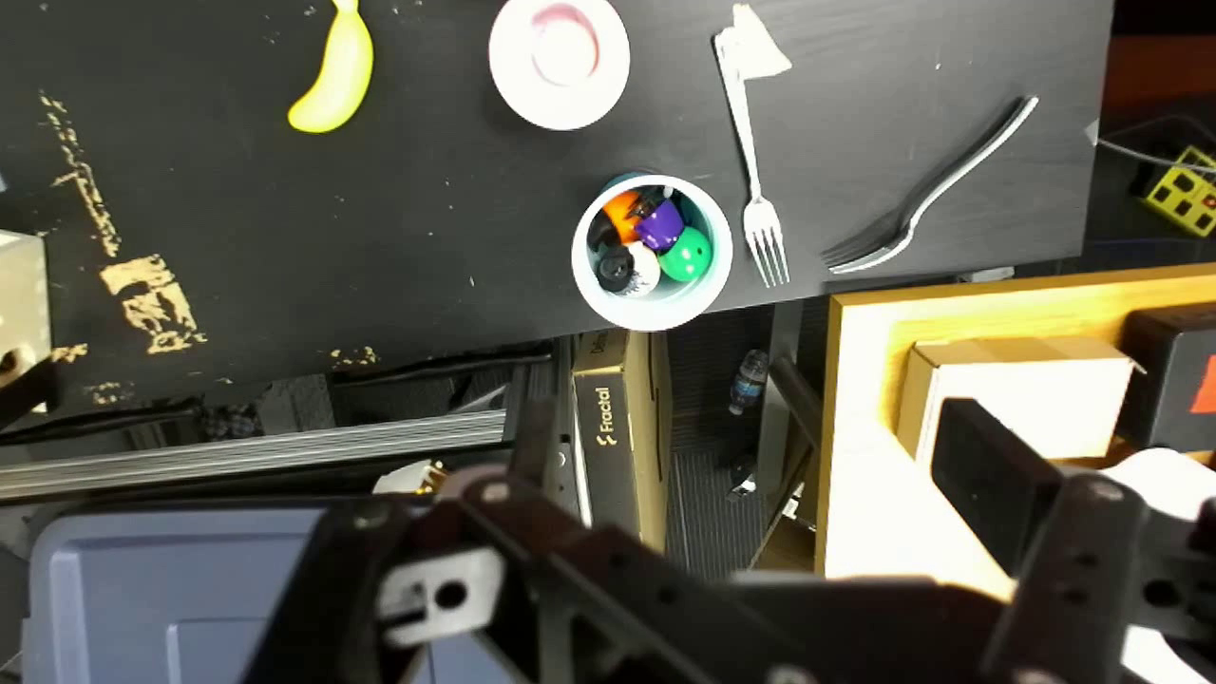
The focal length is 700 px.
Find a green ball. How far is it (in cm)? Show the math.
Location: (686, 259)
Opposite edges: (670, 277), (706, 237)
Apparent span = √((706 - 670)² + (277 - 237)²) = 54 px
Real span ≈ 3.3 cm
Distance from the camera = focal length × real span / apparent span = 700 × 3.3 / 54 = 42.8 cm
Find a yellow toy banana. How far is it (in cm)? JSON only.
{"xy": [327, 105], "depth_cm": 46.2}
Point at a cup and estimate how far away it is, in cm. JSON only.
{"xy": [677, 302], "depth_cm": 44.6}
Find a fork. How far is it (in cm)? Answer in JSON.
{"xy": [762, 224], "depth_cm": 54.1}
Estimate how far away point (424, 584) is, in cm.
11.0
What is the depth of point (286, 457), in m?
0.522
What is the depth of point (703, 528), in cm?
158.4
